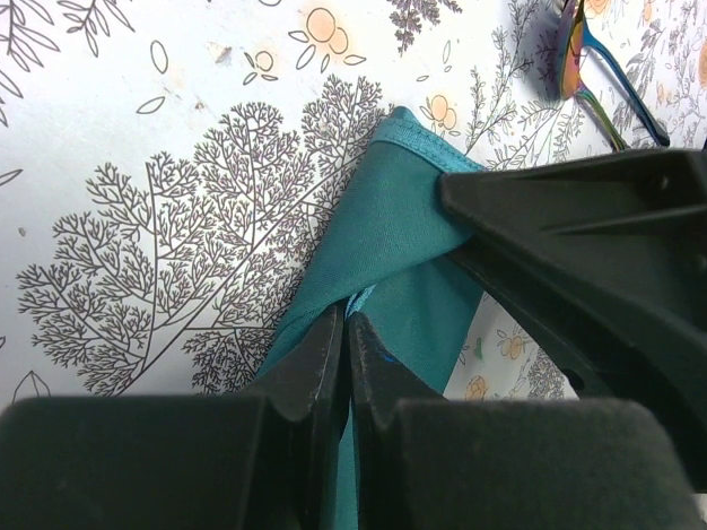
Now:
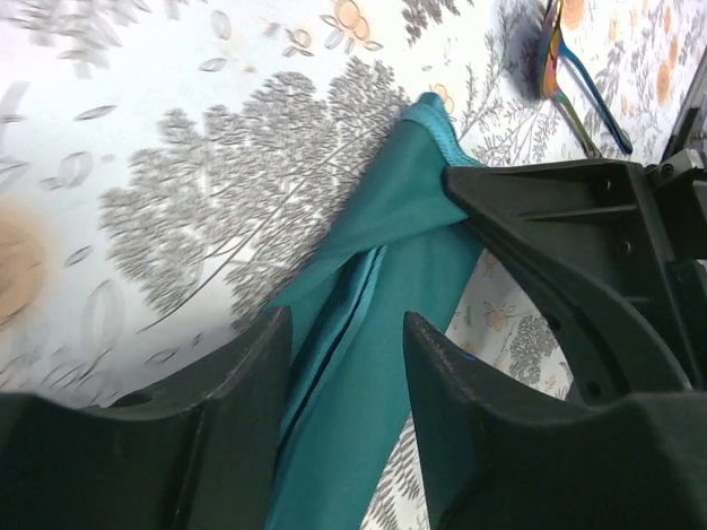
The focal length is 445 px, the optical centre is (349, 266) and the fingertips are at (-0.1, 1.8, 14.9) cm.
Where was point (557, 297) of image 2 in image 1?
[581, 344]
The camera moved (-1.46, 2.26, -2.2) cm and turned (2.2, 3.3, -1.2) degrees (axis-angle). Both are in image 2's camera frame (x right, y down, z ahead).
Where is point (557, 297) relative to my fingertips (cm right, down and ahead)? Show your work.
In image 1: (581, 344)
Lens distortion: small
Corrected for the turn = (581, 344) rotated by (-2.2, -3.3, 1.2) degrees = (549, 364)
Shift in y = 364 - 297 = 67 px
Pixels from centre = 364 - 266 = 98 px
Depth = (focal length * move down - pixels from centre * move ahead) / shift = (445 * 2.26 - 98 * (-2.2)) / 67 = (1005.7 - (-215.6)) / 67 = 1221.3 / 67 = 18.2 cm
Right of the camera = (x - centre x) * depth / focal length = (557 - 349) * 18.2 / 445 = 8.5 cm
Down from the camera = (y - centre y) * depth / focal length = (297 - 266) * 18.2 / 445 = 1.3 cm
From the fingertips = (right, down, depth) - fingertips = (8.5, 1.3, 18.2) - (-0.1, 1.8, 14.9) = (8.6, -0.5, 3.3) cm
Between the fingers? no
